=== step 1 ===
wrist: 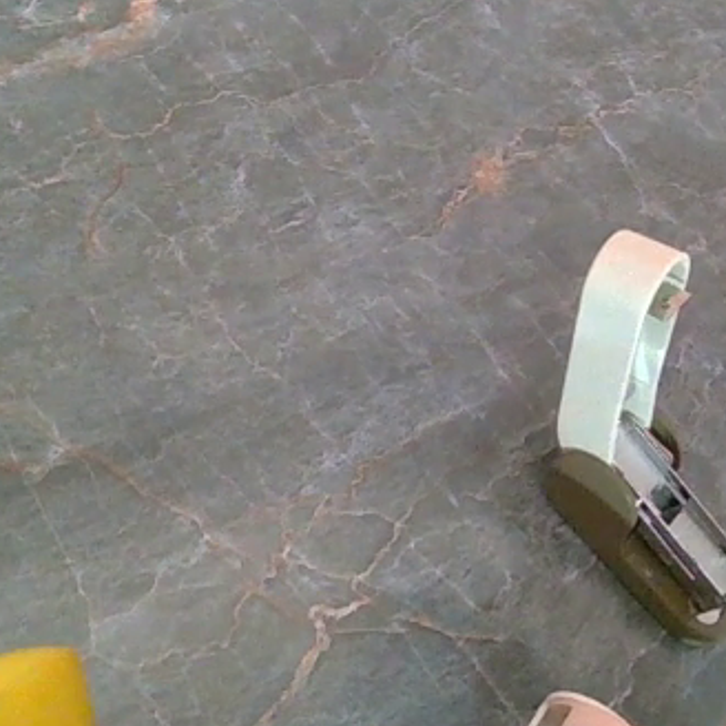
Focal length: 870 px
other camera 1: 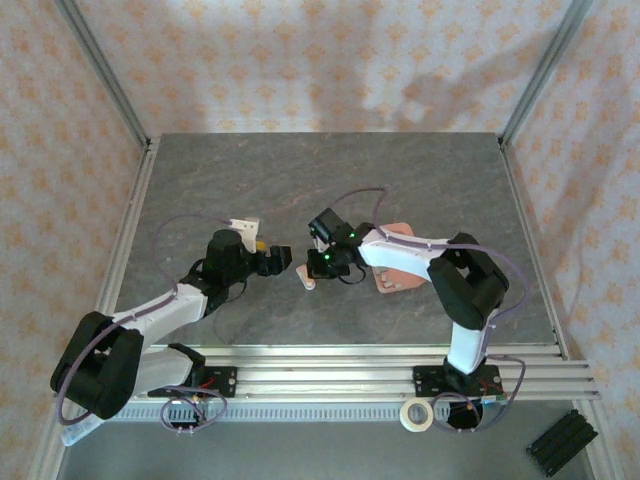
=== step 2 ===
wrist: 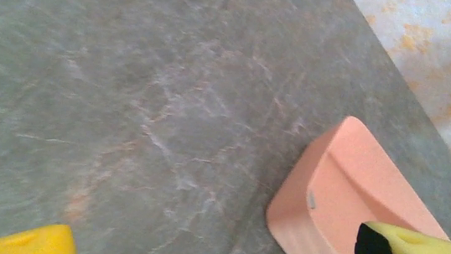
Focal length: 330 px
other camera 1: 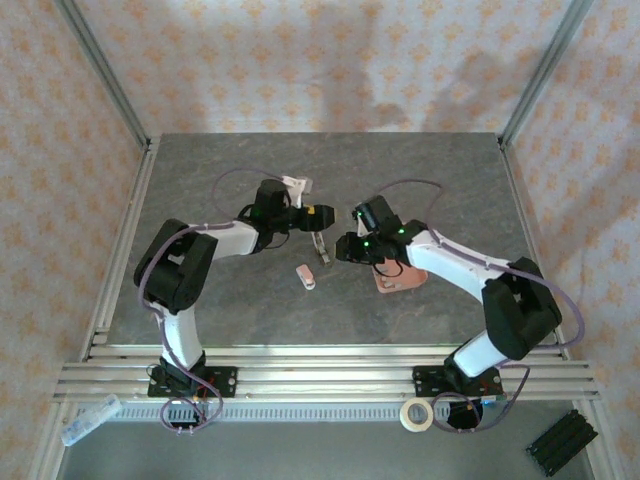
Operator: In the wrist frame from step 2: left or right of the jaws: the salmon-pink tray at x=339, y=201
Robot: right
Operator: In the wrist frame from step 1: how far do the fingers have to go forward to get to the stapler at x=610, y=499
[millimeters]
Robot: 110 mm
